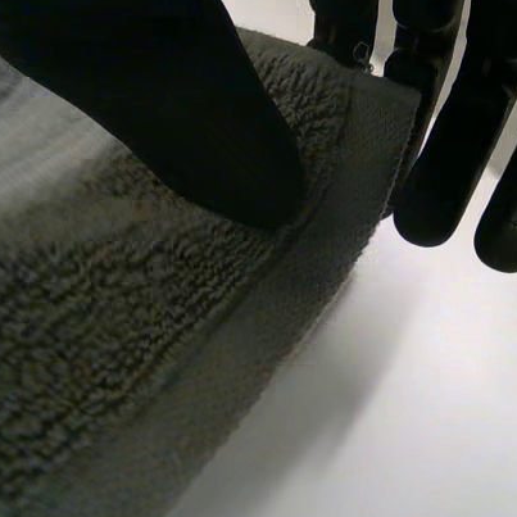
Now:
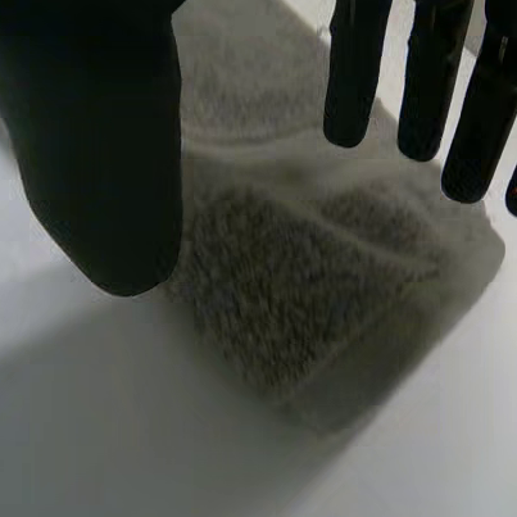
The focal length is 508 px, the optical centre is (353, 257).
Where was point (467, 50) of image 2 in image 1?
[379, 58]
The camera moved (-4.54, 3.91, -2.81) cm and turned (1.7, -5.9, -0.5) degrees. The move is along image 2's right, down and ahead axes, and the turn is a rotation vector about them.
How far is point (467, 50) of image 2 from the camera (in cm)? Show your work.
Same point in image 1: (379, 58)
Lens distortion: small
With the camera's turn undone = (379, 58) rotated by (-1.7, 5.9, 0.5) degrees = (433, 74)
Parallax in x = 433 − 467 = -34 px
Pixels from centre = 433 − 353 = 80 px
Depth = (focal length × move right − pixels from centre × move ahead) ÷ parallax = (508 × (-4.54) − 80 × (-2.81)) ÷ (-34) = (-2306.32 − (-224.8)) ÷ (-34) = -2081.52 ÷ (-34) = 61.2 cm
